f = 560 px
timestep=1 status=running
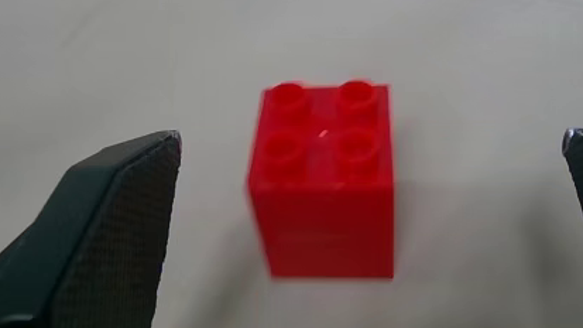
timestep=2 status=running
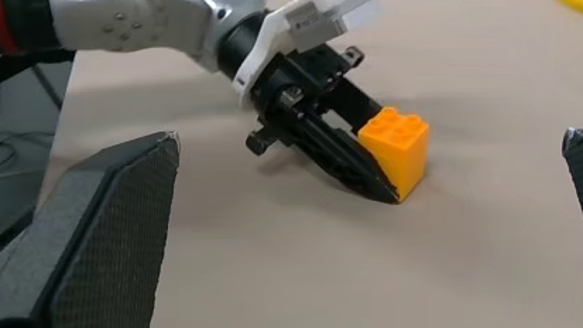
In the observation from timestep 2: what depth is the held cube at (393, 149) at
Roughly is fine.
about 302 mm
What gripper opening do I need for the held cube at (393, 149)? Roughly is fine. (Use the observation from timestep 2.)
about 35 mm
